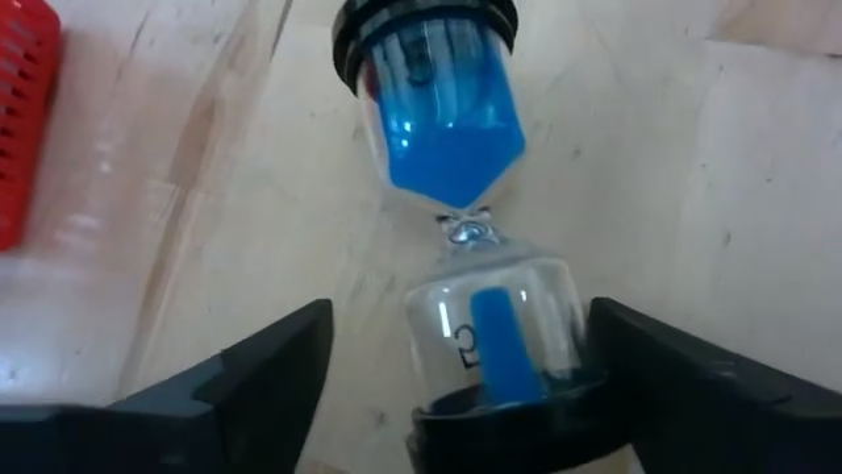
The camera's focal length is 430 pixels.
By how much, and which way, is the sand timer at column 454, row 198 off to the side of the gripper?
0.4 centimeters to the left
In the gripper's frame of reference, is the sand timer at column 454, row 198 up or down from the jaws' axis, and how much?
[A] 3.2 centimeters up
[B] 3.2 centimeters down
A
